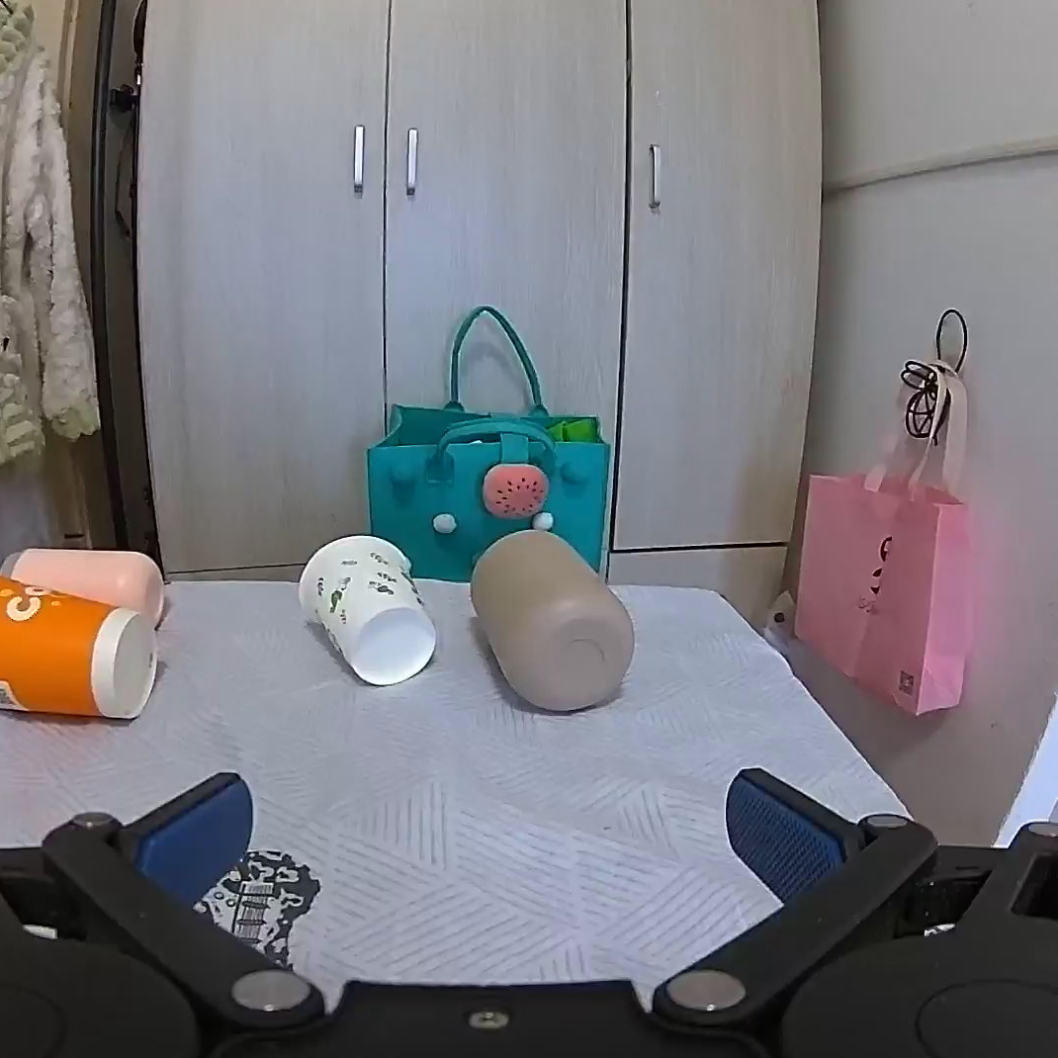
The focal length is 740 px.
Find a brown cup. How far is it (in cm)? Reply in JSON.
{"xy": [552, 632], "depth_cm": 37.9}
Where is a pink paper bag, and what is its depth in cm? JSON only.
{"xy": [888, 582], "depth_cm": 83.5}
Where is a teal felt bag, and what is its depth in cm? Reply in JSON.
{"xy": [487, 484], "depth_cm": 85.0}
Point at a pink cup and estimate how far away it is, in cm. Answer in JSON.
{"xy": [92, 577], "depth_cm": 43.5}
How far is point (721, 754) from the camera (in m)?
0.370
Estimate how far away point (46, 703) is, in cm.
34.9
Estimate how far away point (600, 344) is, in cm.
102.6
